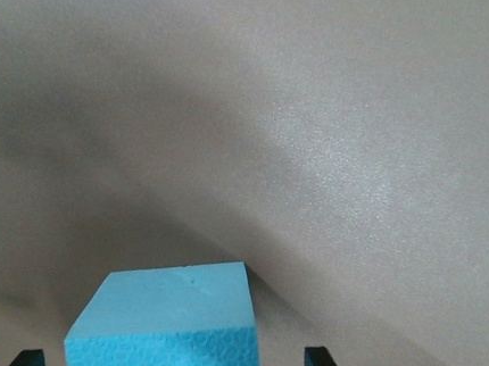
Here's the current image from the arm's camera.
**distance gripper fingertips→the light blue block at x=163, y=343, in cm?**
Roughly 3.7 centimeters.

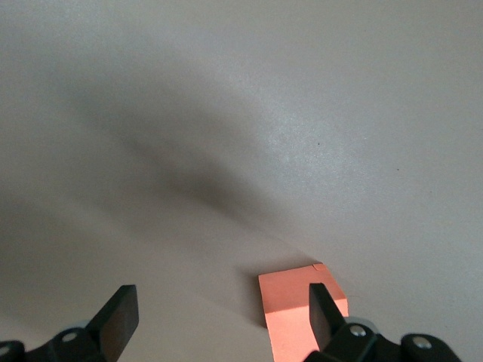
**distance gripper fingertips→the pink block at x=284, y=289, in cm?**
Roughly 9.2 centimeters.

